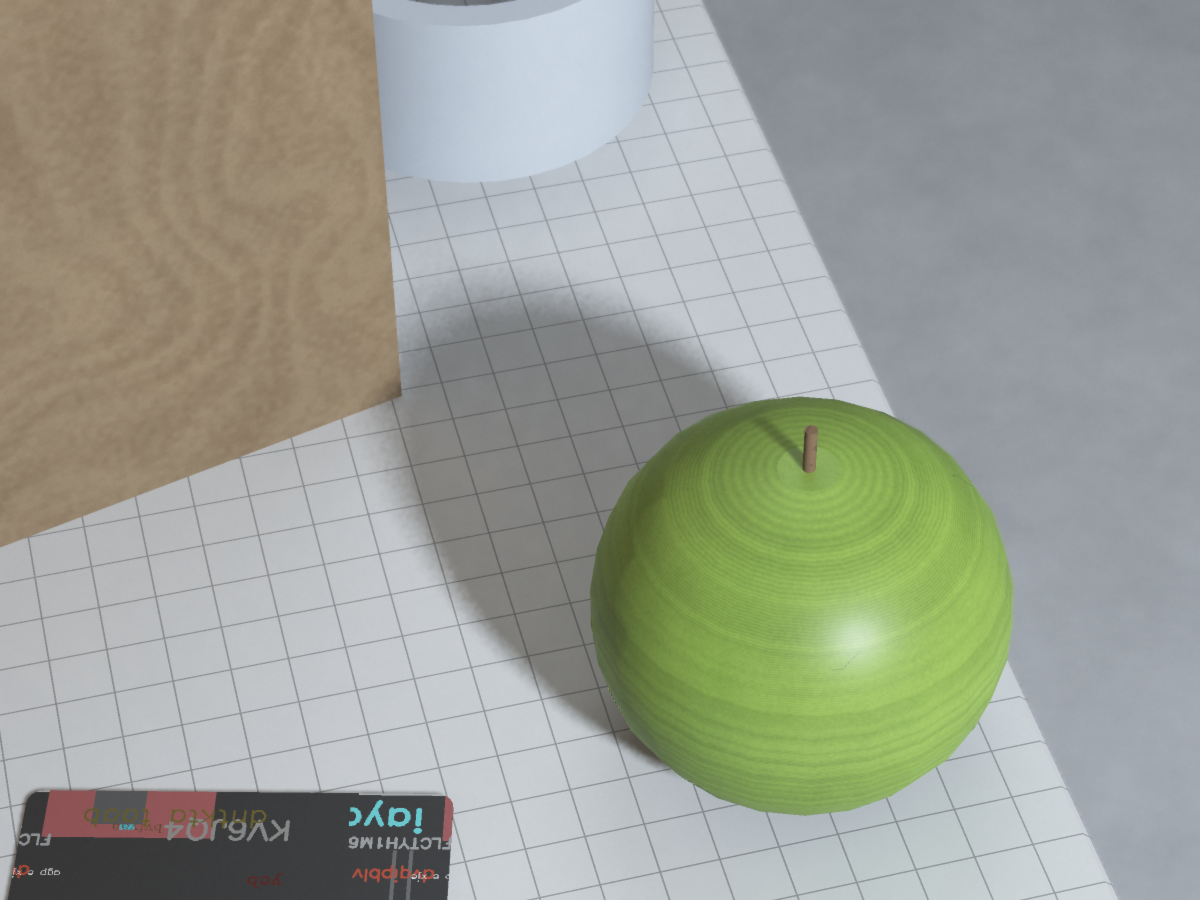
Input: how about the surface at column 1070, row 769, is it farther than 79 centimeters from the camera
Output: Yes.
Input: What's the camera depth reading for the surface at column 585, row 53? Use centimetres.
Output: 72.2 centimeters.
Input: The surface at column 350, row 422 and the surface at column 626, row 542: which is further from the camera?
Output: The surface at column 350, row 422.
